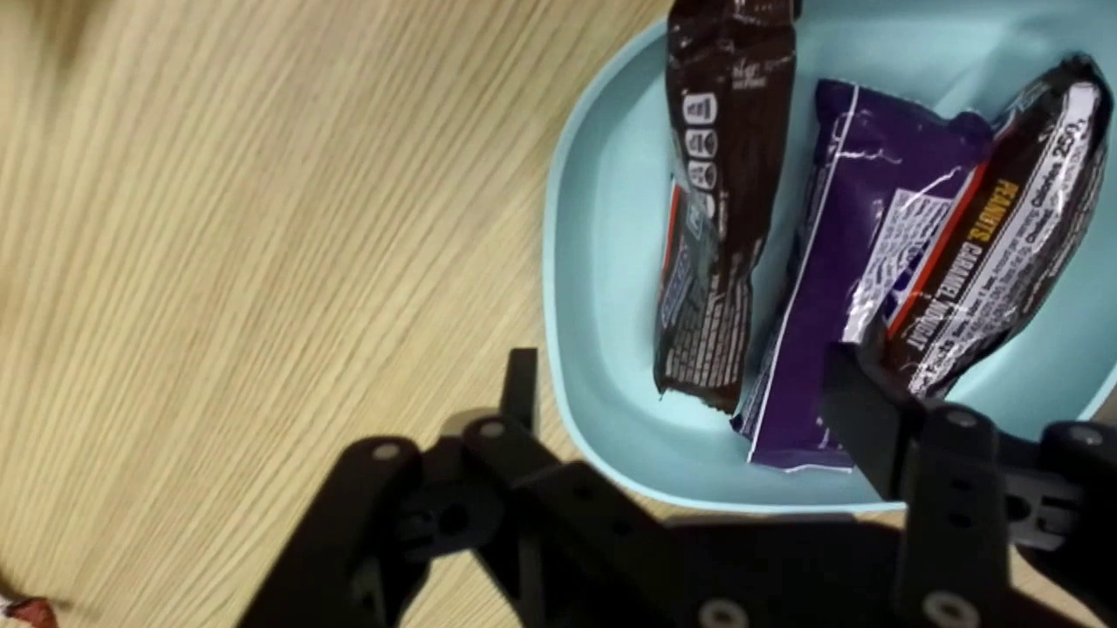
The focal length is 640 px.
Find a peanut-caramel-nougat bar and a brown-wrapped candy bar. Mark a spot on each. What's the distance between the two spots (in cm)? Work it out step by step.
Peanut-caramel-nougat bar: pixel (996, 235), depth ≈ 18.6 cm
Brown-wrapped candy bar: pixel (729, 200), depth ≈ 17.5 cm
Gap in the image plane ≈ 8.1 cm
Depth gap = 18.6 - 17.5 = 1.1 cm
Distance = √(gap in the image plane² + depth gap²) = √(8.1² + 1.1²) = 8.2 cm
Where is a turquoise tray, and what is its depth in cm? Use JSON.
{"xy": [566, 261], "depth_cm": 20.9}
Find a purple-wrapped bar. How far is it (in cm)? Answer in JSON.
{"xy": [825, 289], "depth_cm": 20.0}
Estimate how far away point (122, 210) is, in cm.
23.1
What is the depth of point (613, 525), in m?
0.088
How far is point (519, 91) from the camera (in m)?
0.202
